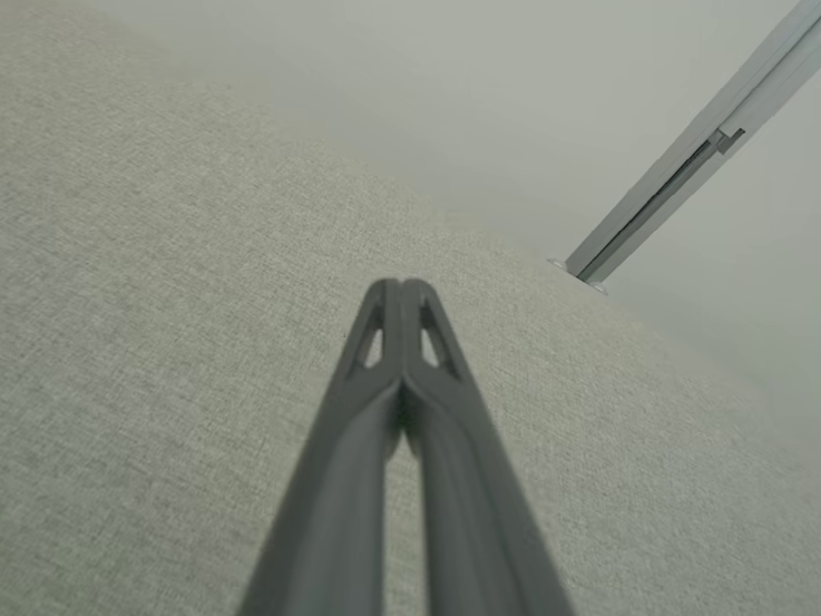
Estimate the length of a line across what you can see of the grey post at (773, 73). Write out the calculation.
Actual size: about 6.9 cm
Edge pixels: (752, 54), (794, 93)
Size in the image = sqrt((794 - 752)^2 + (93 - 54)^2) = 57 px
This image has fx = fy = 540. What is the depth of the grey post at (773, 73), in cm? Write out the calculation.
Depth = focal length * actual size / size in the image = 540 * 6.9 / 57 = 65.4 cm
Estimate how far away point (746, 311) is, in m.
0.78
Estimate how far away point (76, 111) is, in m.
0.29
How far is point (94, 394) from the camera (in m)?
0.18
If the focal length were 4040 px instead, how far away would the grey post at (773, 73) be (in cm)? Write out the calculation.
Depth = focal length * actual size / size in the image = 4040 * 6.9 / 57 = 489.1 cm
